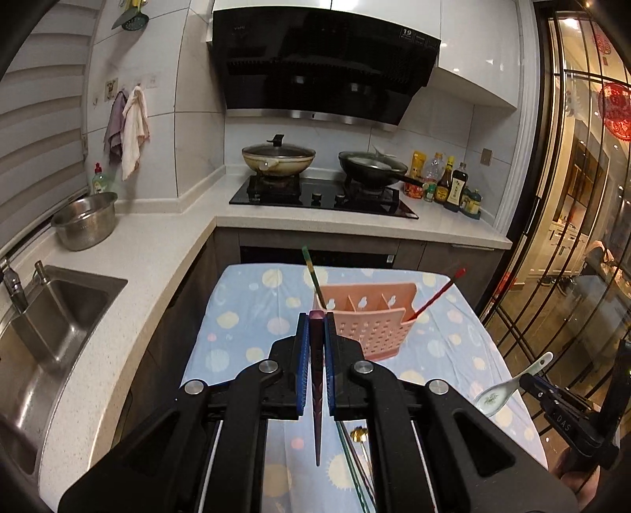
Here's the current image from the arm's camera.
How far apart, point to point, are the green chopstick near (312, 272) and the blue spotted tablecloth near (252, 308)? That's roughly 22.9 cm.
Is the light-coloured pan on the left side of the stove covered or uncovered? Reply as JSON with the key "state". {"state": "covered"}
Say the depth of the small gold-coloured utensil near (359, 434). The depth is 29.1 cm.
distance camera the surface at (424, 219) It's about 95.1 cm away.
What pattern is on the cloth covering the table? It has round, pale dots on a light blue background.
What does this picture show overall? A black gripper holds a dark, slender stick over a cloth-covered table in a kitchen, with a stove, a sink and bottles on the counter behind.
Which object has the greater depth, the blue spotted tablecloth near (252, 308) or the point near (438, 294)? The more distant is the blue spotted tablecloth.
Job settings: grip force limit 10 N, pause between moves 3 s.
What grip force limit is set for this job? The grip force limit is 10 N.
